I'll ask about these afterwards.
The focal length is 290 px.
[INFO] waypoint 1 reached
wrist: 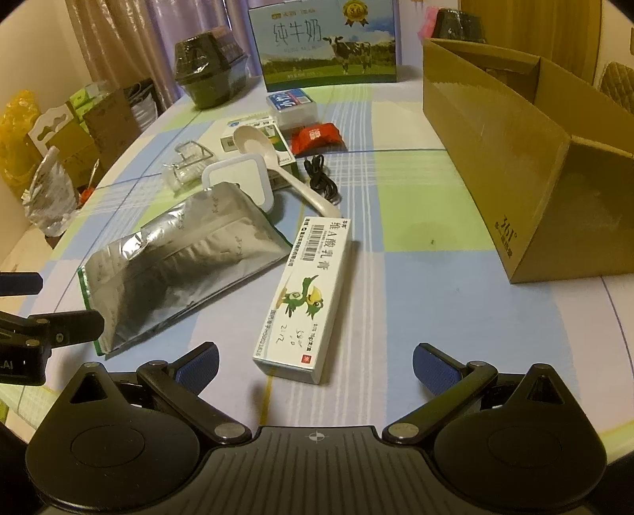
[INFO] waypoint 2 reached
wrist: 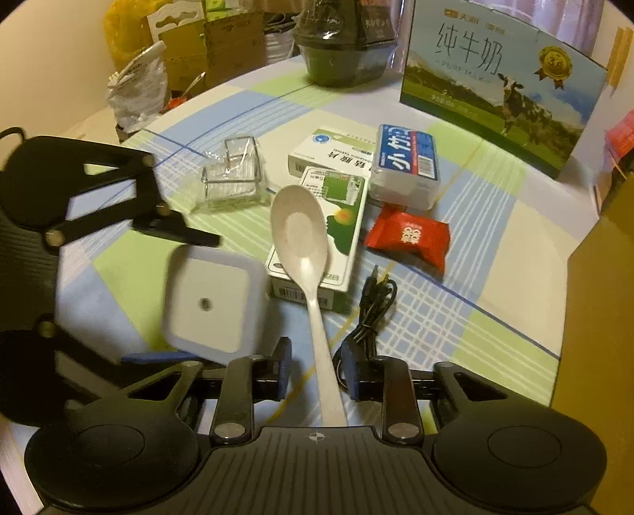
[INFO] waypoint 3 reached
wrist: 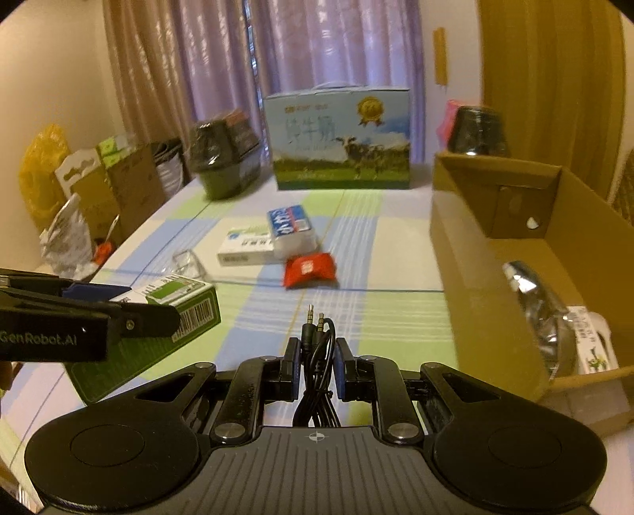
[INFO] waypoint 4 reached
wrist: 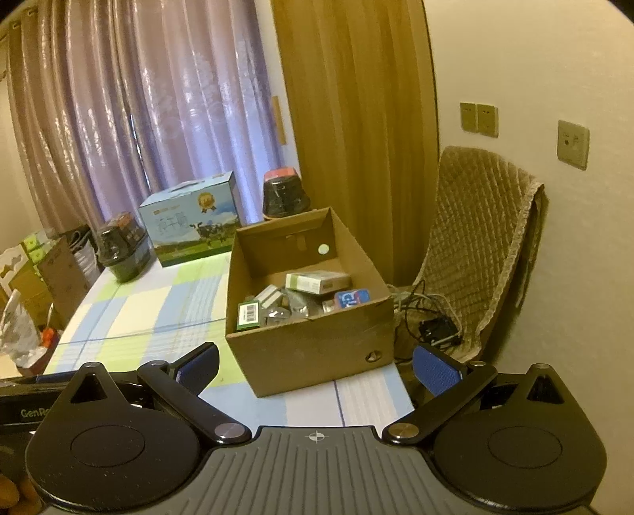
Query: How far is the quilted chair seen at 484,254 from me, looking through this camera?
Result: 0.729 m
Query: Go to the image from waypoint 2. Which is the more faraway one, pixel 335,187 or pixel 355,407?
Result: pixel 335,187
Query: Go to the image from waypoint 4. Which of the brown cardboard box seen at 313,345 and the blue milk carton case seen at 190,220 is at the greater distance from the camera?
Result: the blue milk carton case
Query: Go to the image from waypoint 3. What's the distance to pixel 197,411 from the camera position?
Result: 0.067 m
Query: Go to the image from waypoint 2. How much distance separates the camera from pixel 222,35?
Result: 0.808 m
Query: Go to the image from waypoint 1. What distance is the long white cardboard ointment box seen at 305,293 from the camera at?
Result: 0.193 m
